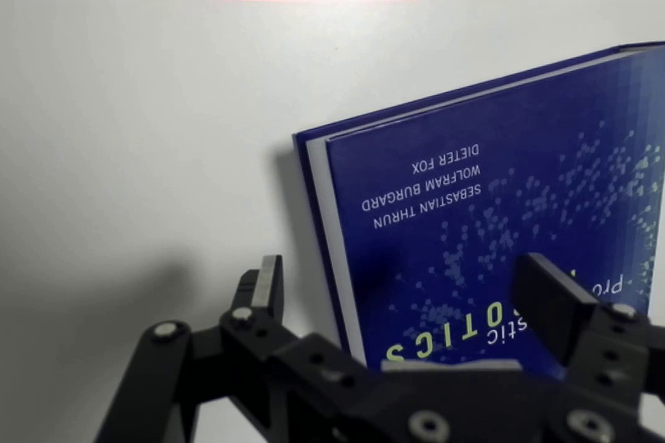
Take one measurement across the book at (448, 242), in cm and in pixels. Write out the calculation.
Physical size ≈ 20.4 cm
Endpoints: (325, 272), (661, 193)
Apparent size = √((661 - 325)² + (272 - 193)²) = 345 px
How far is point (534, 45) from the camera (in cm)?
23.2
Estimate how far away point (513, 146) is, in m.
0.203
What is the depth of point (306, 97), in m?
0.200
